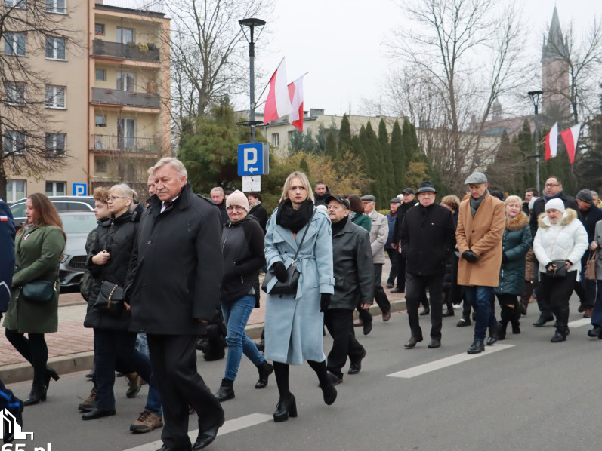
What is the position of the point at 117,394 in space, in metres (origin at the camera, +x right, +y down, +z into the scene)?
(-1.69, 1.55, 7.04)

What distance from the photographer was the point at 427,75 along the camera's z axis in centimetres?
4341

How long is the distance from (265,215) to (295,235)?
418cm

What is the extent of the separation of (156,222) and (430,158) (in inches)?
1670

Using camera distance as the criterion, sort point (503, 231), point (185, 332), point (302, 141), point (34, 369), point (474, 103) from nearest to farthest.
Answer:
point (185, 332)
point (34, 369)
point (503, 231)
point (474, 103)
point (302, 141)

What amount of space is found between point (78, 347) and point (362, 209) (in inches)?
158

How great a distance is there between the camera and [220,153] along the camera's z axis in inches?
891

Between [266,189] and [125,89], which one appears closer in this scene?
[266,189]

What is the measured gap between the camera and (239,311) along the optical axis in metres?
6.97

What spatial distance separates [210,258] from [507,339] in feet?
19.8

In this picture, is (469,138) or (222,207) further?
(469,138)

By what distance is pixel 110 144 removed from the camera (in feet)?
154

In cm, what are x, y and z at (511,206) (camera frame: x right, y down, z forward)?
(275, -25, 1017)

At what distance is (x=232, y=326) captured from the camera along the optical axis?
6873 mm

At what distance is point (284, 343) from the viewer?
5.91 metres

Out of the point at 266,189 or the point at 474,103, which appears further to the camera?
the point at 474,103

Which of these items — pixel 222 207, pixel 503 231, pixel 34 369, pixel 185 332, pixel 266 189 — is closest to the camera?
pixel 185 332

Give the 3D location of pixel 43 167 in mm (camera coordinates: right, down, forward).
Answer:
(-8196, -1862, 24169)

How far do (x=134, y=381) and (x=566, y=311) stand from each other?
5.50 m

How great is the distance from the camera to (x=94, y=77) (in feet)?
160

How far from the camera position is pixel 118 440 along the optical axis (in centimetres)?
542

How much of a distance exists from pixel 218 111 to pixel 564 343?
620 inches

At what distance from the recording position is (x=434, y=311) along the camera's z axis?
9.06 metres
